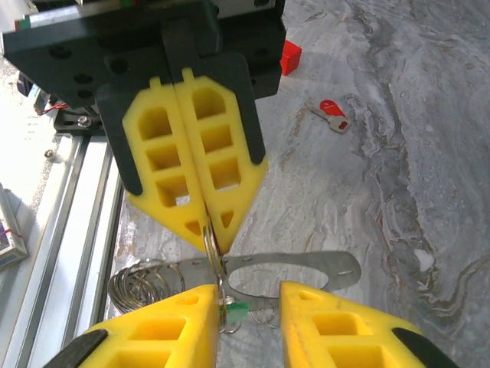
If the picture stays fixed, which way must the frame move to put the red key located at (x=331, y=115) in the centre, right or left?
right
Which side of the photo, bottom or top, should a crop start from so that the flat silvery strip located at (x=306, y=268) disappears before the red key located at (x=331, y=115)?
bottom
Should someone who says the red key located at (x=331, y=115) appears left of the gripper in the wrist camera view be corrected?
yes
